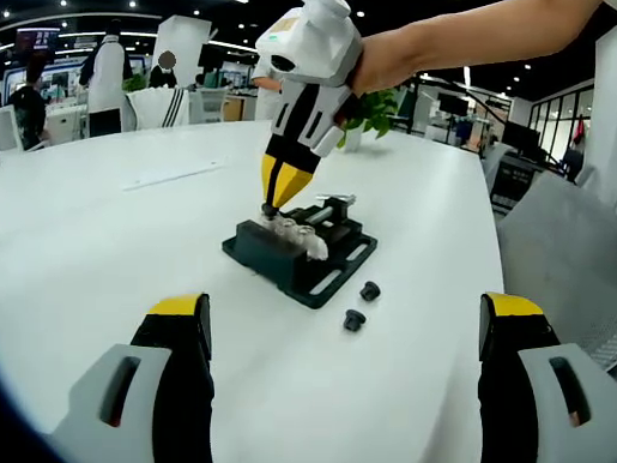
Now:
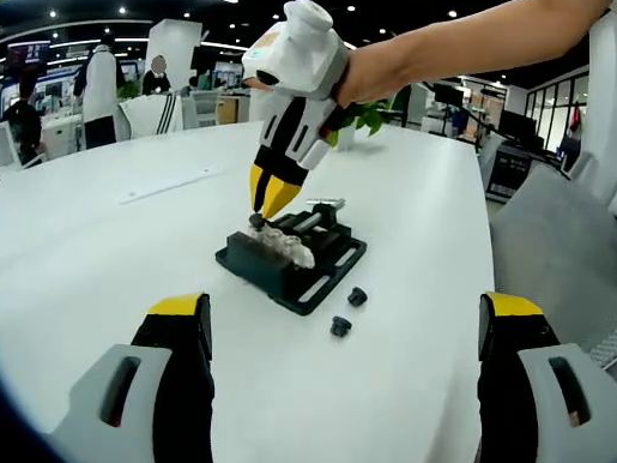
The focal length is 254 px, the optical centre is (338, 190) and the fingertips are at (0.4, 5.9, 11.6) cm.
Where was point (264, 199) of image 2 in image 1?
[275, 189]
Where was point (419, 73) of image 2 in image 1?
[429, 62]
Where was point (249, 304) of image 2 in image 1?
[257, 295]
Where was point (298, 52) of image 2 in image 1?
[317, 36]
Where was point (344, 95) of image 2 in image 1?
[359, 82]
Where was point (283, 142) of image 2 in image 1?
[295, 129]
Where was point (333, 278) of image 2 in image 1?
[345, 272]
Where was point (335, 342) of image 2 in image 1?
[346, 337]
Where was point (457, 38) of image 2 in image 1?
[462, 29]
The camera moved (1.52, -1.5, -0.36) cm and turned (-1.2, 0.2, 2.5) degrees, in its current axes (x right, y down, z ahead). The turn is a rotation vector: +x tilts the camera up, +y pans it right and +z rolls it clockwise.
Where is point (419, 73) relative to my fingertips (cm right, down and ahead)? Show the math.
Same point in image 1: (429, 62)
Lens distortion: too large to triangulate
Depth by eye: about 22.0 cm
Right of the camera: about 7.9 cm
Down from the camera: about -11.4 cm
From the fingertips = (right, down, depth) - fingertips = (7.9, -11.4, 22.0) - (0.4, 5.9, 11.6) = (7.5, -17.3, 10.4) cm
Between the fingers? no
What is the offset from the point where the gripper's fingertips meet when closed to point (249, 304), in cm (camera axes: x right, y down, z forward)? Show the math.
Same point in image 1: (257, 295)
Lens distortion: too large to triangulate
Depth by eye: about 22.7 cm
Right of the camera: about -9.0 cm
Down from the camera: about 11.5 cm
From the fingertips = (right, down, depth) - fingertips = (-9.0, 11.5, 22.7) - (0.4, 5.9, 11.6) = (-9.4, 5.6, 11.1) cm
Between the fingers? no
